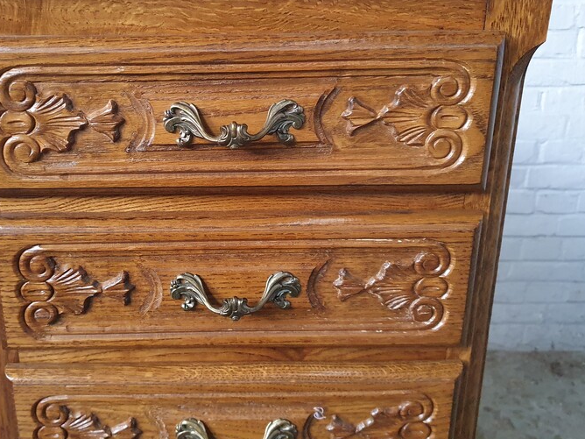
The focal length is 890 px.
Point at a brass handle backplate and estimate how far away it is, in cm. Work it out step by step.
Location: (235, 130)
Endpoints: (163, 126), (303, 123)
Apparent size = sqrt((303 - 163)**2 + (126 - 123)**2) = 140 px
Real size ~ 11.4 cm
Depth = focal length * real size / apparent size = 890 * 11.4 / 140 = 72.5 cm
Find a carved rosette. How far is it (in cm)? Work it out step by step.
Location: (421, 116)
Endpoints: (341, 116), (470, 116)
Apparent size = 470 - 341 = 129 px
Real size ~ 10.7 cm
Depth = focal length * real size / apparent size = 890 * 10.7 / 129 = 73.8 cm
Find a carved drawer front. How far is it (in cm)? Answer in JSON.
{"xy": [235, 111], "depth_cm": 73.0}
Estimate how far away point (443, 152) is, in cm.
74.2
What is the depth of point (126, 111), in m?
0.73
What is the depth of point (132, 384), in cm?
81.4
